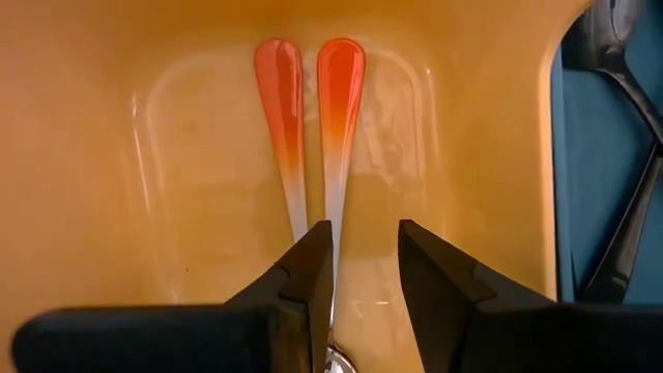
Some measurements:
the spot at pixel (404,104) range from camera: 5.0 in
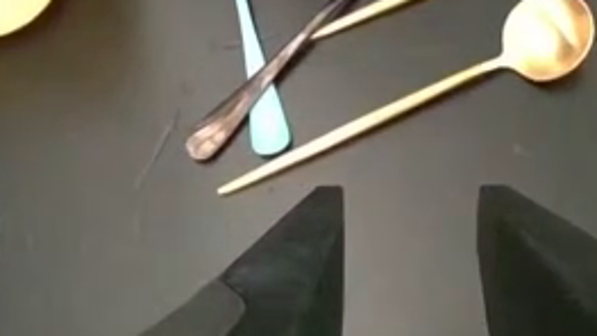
the spot at pixel (123,207) range from camera: 13.4 in
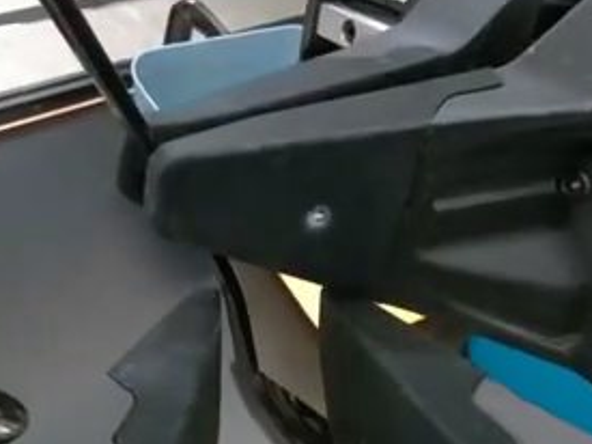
the spot at pixel (448,399) range from camera: 2.8 in
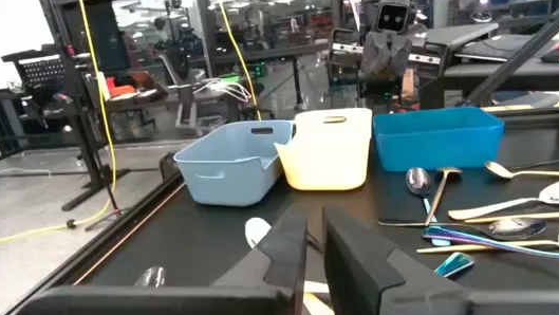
the spot at pixel (443,262) range from camera: 13.5 in
